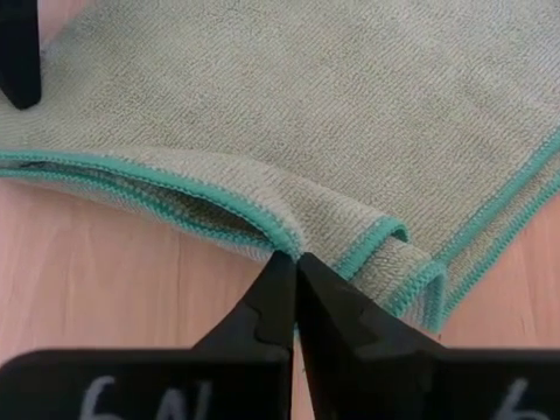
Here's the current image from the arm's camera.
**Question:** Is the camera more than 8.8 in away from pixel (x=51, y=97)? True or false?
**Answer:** False

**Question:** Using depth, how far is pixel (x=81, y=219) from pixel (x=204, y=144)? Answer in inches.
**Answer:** 2.6

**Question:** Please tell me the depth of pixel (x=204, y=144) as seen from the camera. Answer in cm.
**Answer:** 16.1

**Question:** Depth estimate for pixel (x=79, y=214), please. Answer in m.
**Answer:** 0.165

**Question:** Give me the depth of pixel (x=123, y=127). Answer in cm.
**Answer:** 15.8

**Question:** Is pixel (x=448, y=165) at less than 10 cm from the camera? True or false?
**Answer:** False

